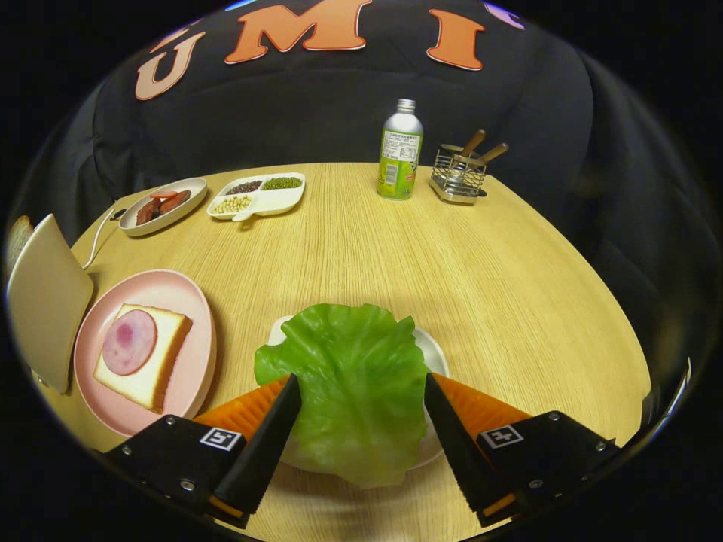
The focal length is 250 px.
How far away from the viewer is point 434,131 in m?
0.538

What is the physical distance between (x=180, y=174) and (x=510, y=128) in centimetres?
102.6

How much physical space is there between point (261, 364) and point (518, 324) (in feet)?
0.753

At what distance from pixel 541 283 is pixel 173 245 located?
502mm

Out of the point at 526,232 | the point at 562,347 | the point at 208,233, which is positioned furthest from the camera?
the point at 526,232

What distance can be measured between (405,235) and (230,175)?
18.54 inches

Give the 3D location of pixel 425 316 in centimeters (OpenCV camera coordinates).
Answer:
(5.6, 4.6, 20.9)

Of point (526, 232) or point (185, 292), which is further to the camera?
point (526, 232)

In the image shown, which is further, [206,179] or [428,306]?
[206,179]

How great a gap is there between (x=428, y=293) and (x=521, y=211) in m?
0.399

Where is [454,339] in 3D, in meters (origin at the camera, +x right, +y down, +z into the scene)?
(0.078, 0.066, 0.190)

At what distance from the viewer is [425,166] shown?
616 mm

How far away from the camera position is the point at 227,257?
10.18 inches

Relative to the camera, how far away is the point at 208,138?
0.512m

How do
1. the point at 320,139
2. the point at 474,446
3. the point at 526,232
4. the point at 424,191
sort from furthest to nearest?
the point at 320,139 > the point at 424,191 > the point at 526,232 > the point at 474,446

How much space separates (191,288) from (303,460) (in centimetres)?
18.2

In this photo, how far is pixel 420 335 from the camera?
0.573 ft

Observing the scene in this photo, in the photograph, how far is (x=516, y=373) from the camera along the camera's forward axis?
0.528 ft

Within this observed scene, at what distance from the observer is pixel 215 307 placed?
201 mm

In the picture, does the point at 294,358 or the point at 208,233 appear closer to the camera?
the point at 294,358

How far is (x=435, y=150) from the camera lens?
58.3cm

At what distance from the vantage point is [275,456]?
2.92 inches

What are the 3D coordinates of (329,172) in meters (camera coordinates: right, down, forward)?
(-0.070, -0.248, 0.500)
